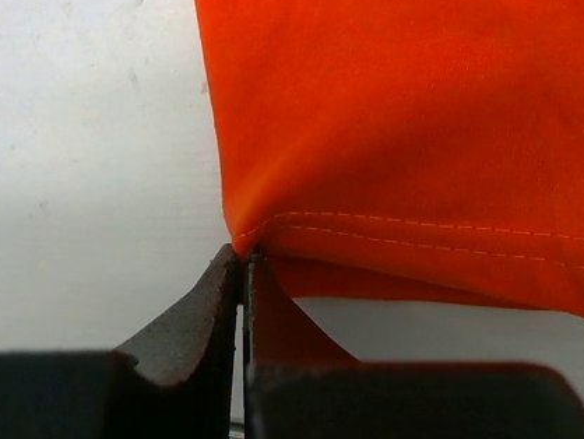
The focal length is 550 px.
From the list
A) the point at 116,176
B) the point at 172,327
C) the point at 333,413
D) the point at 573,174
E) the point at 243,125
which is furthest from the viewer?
the point at 116,176

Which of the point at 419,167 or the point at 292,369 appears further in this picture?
the point at 419,167

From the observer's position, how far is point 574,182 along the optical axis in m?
0.12

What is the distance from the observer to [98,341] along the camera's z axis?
19.2 cm

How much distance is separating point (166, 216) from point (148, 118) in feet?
0.10

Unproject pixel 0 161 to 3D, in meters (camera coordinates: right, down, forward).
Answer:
(-0.104, -0.021, 0.187)

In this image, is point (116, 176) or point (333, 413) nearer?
point (333, 413)

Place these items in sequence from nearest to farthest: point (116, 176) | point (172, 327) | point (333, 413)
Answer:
1. point (333, 413)
2. point (172, 327)
3. point (116, 176)

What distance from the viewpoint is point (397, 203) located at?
134 millimetres

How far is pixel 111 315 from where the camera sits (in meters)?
0.19

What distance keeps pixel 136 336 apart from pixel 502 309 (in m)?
0.09

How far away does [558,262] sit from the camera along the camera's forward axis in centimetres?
12.5

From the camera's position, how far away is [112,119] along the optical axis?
16.7 centimetres

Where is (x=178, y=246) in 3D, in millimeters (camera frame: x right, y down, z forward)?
(-36, 8, 170)

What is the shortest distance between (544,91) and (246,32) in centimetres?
7.1

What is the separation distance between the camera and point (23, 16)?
0.553 feet

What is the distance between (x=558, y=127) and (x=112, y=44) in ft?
0.41

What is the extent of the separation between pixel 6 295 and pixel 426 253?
15.8 cm

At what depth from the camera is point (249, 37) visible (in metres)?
0.14

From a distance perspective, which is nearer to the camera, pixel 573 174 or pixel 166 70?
pixel 573 174

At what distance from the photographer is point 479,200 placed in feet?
0.41

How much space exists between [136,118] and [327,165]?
6.6cm

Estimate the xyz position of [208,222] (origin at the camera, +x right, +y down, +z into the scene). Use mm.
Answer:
(-25, 1, 164)
